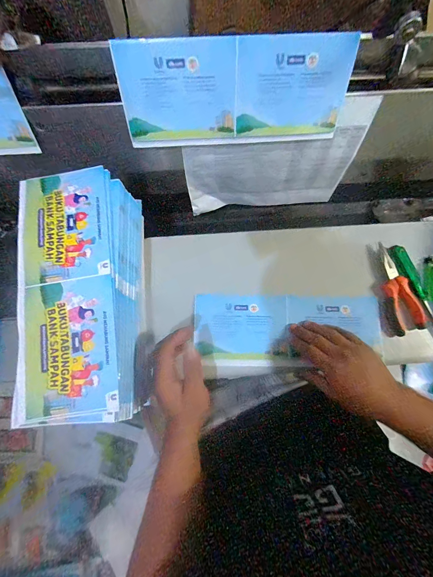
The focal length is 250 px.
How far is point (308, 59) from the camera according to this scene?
32.3 centimetres

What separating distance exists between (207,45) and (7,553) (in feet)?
4.57

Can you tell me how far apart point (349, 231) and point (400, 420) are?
0.985 ft

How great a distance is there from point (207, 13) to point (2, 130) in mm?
695

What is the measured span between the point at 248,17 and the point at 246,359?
2.996 ft

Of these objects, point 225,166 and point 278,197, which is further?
point 278,197

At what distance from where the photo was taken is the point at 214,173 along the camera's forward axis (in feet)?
1.51

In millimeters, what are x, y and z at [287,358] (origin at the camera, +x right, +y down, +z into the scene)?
(114, 112, 406)

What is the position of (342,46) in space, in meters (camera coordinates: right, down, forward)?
(0.155, -0.297, 0.312)

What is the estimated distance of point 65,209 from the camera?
0.33 m

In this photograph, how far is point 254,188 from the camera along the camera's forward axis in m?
0.50

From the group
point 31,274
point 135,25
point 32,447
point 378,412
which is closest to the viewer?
point 31,274

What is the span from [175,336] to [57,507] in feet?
3.46

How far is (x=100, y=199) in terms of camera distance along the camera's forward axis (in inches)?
13.14

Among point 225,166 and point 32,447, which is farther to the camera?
point 32,447

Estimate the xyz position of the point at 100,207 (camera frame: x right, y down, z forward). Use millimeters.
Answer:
(-152, -106, 332)

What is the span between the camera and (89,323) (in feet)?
0.99

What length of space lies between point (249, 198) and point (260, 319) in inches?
10.05

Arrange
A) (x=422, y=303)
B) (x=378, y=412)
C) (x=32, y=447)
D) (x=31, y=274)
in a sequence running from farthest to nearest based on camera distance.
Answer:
(x=32, y=447) > (x=422, y=303) > (x=378, y=412) > (x=31, y=274)

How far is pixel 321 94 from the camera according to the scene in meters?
0.35

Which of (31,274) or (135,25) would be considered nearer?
(31,274)

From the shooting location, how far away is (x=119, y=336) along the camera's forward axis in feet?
1.03

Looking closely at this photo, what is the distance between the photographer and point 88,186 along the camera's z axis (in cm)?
33.7
